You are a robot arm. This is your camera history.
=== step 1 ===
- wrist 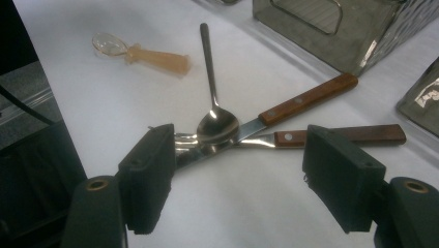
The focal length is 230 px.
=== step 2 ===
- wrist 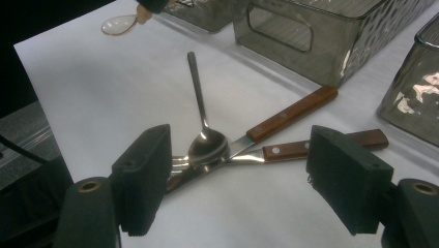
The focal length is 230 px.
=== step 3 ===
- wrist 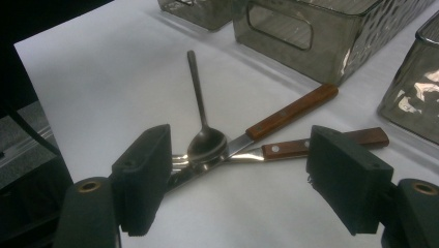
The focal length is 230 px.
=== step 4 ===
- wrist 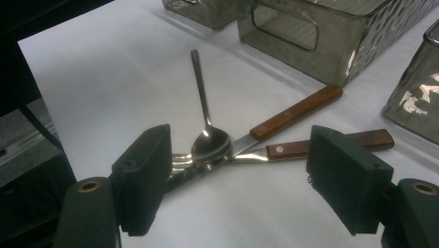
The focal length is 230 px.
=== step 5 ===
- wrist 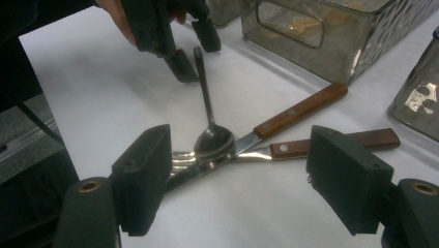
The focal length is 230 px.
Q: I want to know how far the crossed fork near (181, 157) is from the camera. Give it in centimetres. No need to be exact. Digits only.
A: 20
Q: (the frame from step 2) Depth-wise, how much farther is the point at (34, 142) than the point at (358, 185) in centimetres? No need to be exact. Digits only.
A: 104
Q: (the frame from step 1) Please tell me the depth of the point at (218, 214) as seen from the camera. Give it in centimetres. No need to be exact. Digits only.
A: 16
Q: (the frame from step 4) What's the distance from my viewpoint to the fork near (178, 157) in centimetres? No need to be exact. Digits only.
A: 20
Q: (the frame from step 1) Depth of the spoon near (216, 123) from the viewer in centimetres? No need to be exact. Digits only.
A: 18
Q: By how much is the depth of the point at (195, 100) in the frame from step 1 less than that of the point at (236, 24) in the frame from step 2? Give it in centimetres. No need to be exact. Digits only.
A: 6
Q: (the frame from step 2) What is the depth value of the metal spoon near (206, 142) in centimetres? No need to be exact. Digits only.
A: 19
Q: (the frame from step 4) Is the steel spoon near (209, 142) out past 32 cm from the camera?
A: No
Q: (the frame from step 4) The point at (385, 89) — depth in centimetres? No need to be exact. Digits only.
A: 22
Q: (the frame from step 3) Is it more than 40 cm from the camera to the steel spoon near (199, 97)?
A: No
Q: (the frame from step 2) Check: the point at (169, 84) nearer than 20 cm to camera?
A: No
